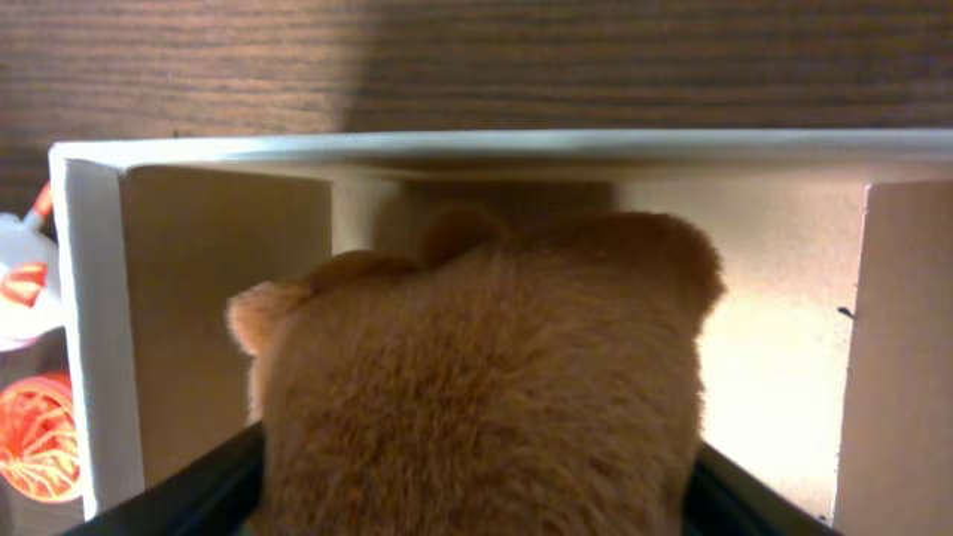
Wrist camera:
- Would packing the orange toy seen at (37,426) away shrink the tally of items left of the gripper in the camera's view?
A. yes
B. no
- A
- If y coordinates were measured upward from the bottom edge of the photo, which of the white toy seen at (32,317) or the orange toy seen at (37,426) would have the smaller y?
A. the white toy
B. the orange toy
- B
